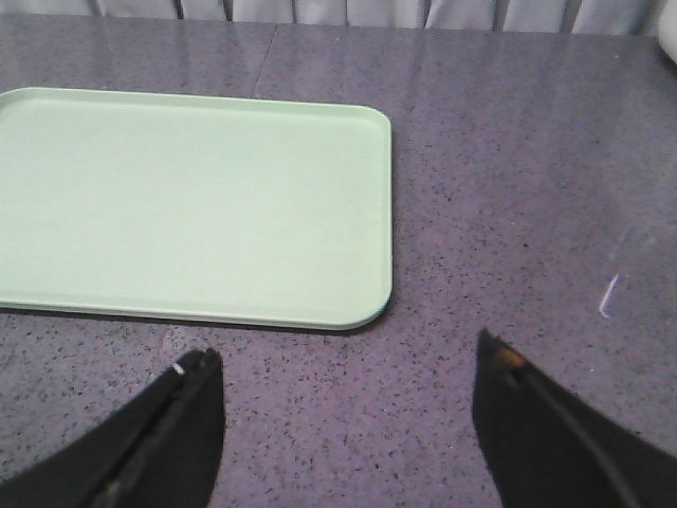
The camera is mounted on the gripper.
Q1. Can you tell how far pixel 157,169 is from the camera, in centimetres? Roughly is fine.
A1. approx. 43 cm

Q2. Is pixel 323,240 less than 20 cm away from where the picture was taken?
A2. no

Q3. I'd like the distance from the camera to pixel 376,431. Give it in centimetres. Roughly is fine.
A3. approx. 27 cm

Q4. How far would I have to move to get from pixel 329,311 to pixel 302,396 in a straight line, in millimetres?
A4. approx. 58 mm

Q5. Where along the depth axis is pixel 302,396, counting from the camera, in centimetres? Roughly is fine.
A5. approx. 28 cm

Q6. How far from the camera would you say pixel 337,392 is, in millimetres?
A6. approx. 284 mm

